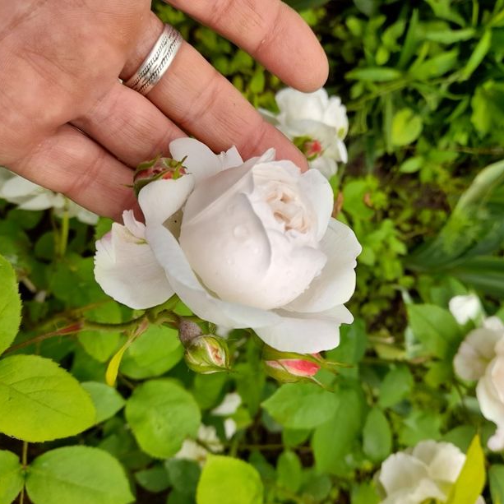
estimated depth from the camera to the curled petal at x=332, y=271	0.22 meters
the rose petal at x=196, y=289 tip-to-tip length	0.04 meters
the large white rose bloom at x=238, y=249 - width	0.06 meters
